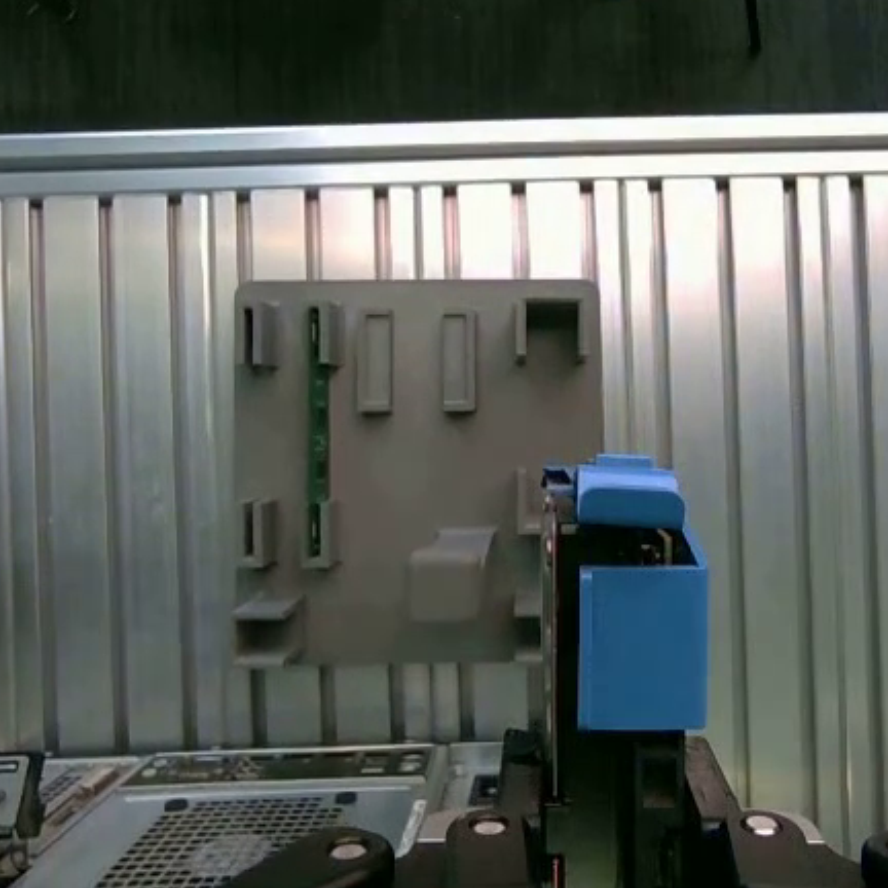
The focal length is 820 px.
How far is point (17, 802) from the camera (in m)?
0.327
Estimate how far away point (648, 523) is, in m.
0.129
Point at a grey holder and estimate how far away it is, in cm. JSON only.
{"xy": [405, 412], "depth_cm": 45.2}
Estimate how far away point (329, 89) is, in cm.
127.1
